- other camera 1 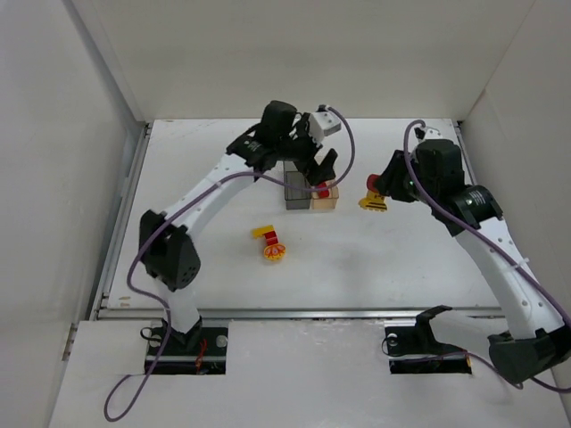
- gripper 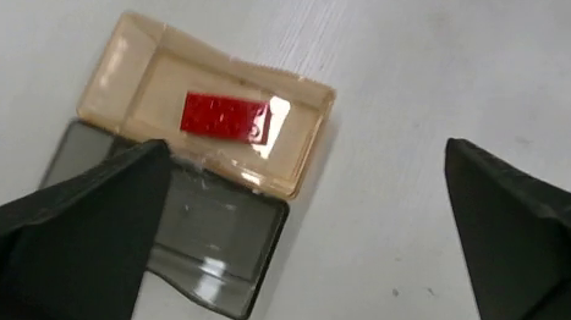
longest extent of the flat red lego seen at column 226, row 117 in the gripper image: 6.6 centimeters
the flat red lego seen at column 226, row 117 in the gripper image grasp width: 3.2 centimeters
